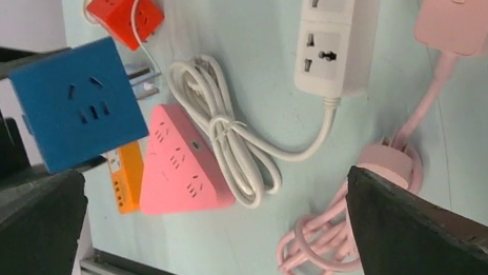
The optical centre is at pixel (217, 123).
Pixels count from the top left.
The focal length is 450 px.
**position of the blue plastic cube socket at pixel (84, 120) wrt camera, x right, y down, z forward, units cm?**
(-7.2, -0.1, 24.7)

